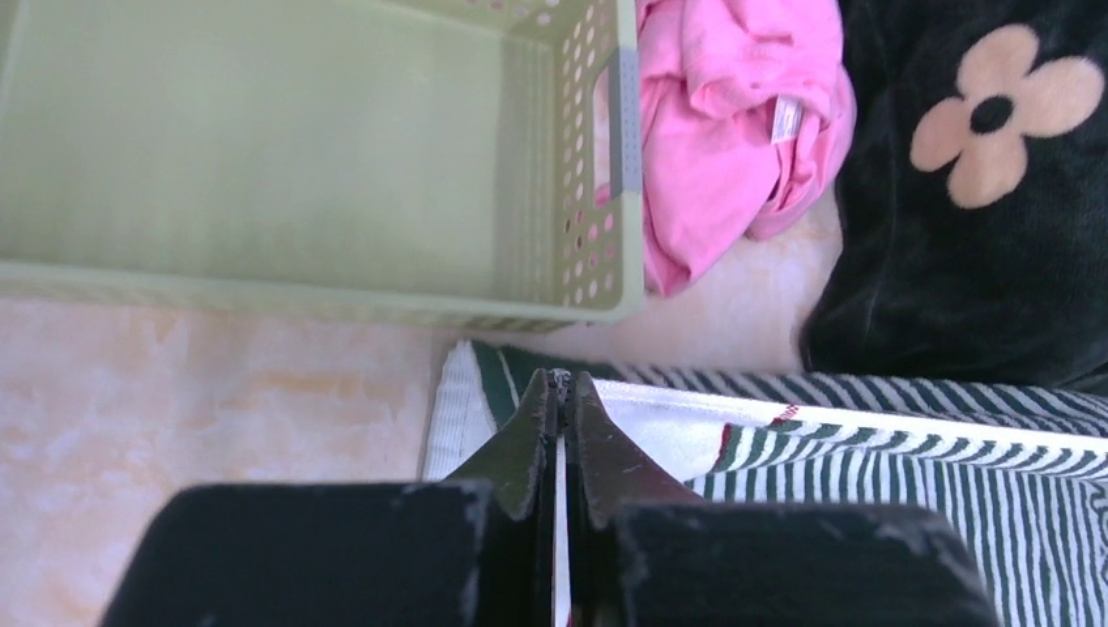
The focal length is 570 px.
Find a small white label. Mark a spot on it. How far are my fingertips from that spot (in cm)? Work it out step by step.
Where the fingertips would meet: at (563, 386), depth ≈ 14.9 cm
Small white label: at (787, 111), depth ≈ 35.3 cm
Forward = object depth − fingertip depth = 35.3 − 14.9 = 20.4 cm
Right of the fingertips ≈ 14.1 cm
Down from the fingertips ≈ -14.6 cm
Distance = √(forward² + right² + down²) = √(20.4² + 14.1² + (-14.6)²) = 28.8 cm
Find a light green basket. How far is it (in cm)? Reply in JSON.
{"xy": [286, 157], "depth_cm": 29.3}
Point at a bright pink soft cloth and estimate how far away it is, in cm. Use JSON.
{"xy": [732, 52], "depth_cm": 33.8}
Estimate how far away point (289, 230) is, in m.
0.286
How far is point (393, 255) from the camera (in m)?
0.303
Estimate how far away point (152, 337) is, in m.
0.257
